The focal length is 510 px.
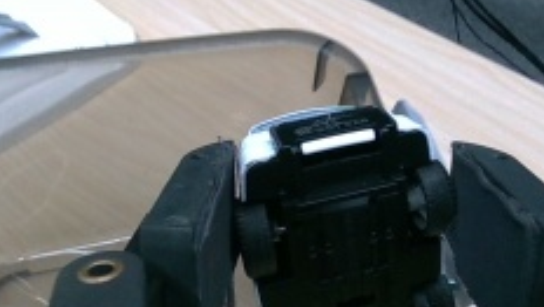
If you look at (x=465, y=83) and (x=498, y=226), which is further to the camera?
(x=465, y=83)

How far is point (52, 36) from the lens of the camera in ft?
1.352

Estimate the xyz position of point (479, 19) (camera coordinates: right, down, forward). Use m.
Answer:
(0.603, -0.388, 1.441)

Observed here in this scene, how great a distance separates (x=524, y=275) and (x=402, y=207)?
0.027m

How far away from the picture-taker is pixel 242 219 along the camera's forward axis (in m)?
0.092

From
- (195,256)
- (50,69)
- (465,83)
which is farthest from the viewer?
(465,83)

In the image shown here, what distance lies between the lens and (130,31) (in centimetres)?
41.7

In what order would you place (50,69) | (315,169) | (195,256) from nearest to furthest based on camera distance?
(195,256) < (315,169) < (50,69)

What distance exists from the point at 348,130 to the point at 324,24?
35.8cm

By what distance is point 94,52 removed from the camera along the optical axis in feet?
0.713

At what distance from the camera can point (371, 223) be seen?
93 mm

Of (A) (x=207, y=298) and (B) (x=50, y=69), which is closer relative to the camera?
(A) (x=207, y=298)

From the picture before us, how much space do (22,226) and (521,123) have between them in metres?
0.344

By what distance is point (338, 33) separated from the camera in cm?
42.6

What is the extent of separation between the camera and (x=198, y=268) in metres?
0.071

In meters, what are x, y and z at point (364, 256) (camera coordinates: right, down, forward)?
(0.017, 0.019, 0.094)

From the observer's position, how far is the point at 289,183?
0.301ft

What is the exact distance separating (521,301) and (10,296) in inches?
11.22

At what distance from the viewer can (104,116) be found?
23.9cm

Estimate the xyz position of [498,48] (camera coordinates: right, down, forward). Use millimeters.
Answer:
(624, -291, 1365)

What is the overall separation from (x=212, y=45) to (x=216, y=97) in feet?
0.093
